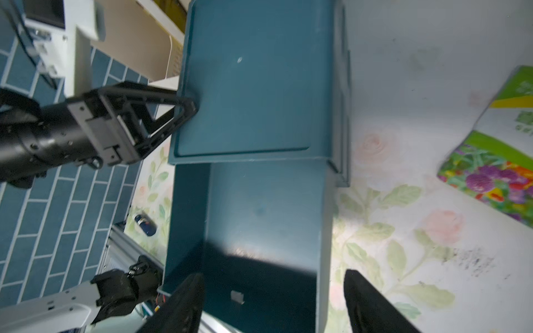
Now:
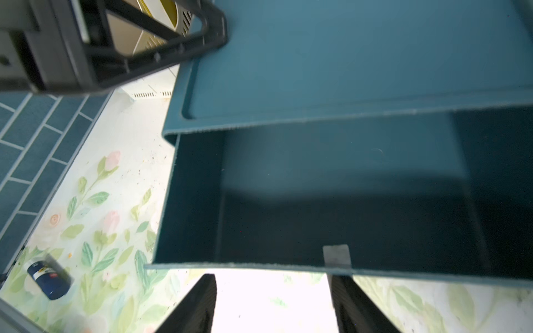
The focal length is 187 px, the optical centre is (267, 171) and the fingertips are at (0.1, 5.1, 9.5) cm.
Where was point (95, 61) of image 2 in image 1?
[138, 150]
